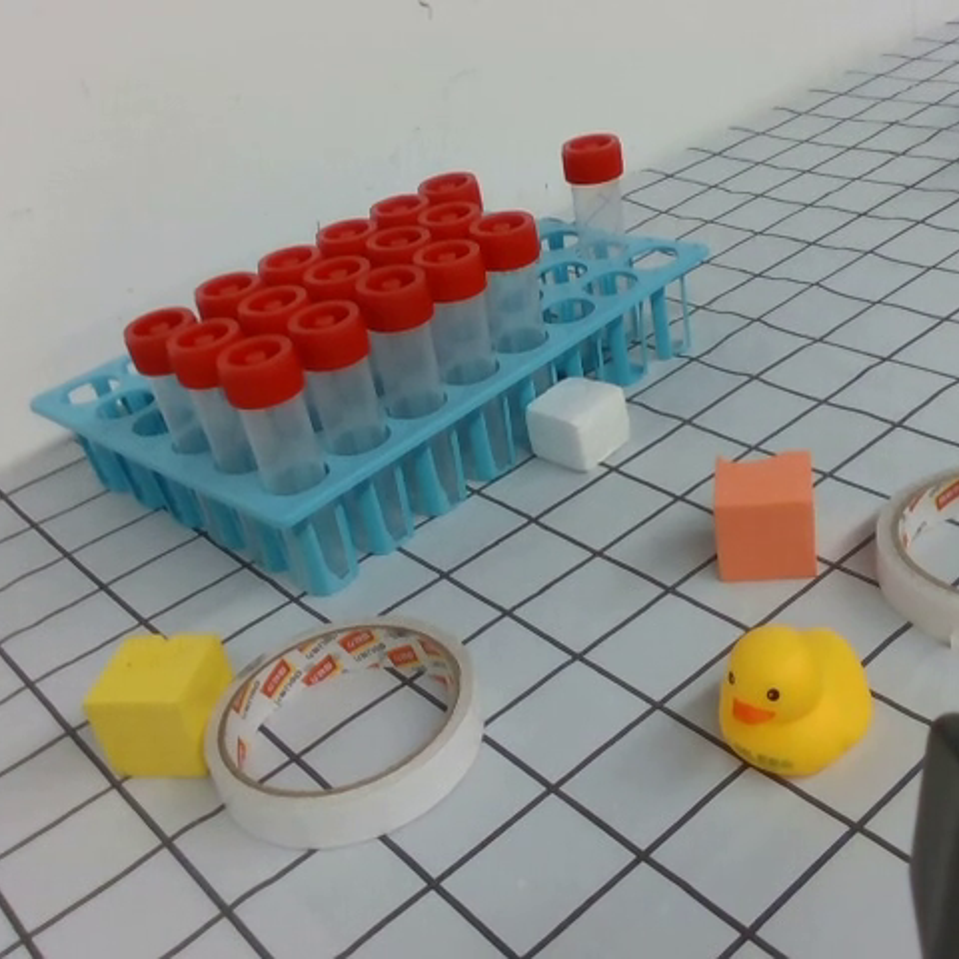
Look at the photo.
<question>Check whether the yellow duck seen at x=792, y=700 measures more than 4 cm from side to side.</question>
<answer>yep</answer>
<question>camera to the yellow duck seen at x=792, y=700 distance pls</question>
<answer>376 mm</answer>
